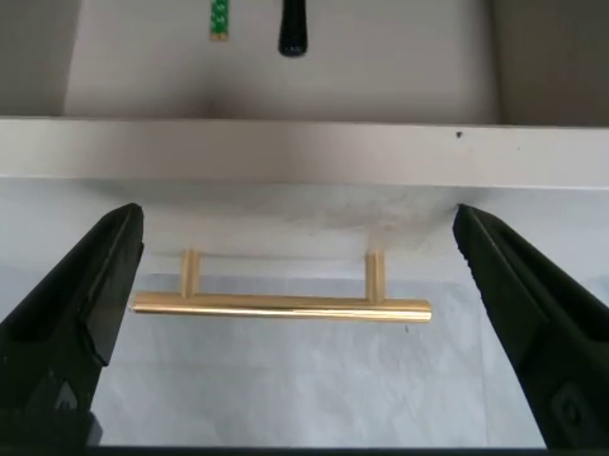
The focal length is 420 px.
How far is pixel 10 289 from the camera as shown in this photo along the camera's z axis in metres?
0.65

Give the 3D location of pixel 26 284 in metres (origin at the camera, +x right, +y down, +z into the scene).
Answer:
(-0.475, 0.096, 0.654)

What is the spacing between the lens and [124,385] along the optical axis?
2.041 feet

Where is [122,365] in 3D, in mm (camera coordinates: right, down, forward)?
(-291, 220, 627)

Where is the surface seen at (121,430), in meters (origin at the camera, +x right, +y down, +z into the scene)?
(-0.284, 0.314, 0.607)

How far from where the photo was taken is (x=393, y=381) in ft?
2.12

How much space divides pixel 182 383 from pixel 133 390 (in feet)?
0.25

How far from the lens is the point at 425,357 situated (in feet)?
2.16

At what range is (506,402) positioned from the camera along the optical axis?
2.132 ft

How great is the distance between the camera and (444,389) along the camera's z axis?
64.9 cm

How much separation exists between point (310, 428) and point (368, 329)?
0.18 m

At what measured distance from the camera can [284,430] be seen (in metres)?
0.62

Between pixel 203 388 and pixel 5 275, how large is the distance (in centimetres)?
39.7

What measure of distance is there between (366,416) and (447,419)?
0.405 feet

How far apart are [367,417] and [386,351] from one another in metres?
0.10

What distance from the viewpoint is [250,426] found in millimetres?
622

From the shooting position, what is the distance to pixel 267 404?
2.064 ft

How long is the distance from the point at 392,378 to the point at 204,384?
294mm
